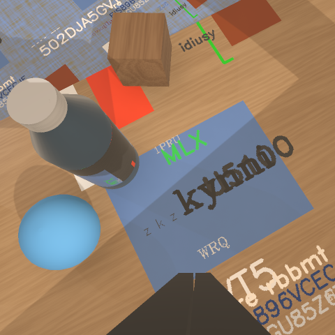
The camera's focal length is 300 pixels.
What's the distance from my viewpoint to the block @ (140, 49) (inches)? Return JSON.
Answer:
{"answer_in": 11.6}
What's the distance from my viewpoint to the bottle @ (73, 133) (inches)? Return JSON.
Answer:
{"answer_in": 8.1}
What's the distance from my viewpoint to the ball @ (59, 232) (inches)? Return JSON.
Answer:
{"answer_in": 9.9}
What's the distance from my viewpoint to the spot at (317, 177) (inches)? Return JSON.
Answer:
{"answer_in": 11.4}
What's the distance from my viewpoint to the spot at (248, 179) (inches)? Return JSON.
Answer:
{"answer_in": 11.8}
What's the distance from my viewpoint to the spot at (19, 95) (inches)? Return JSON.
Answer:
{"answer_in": 7.4}
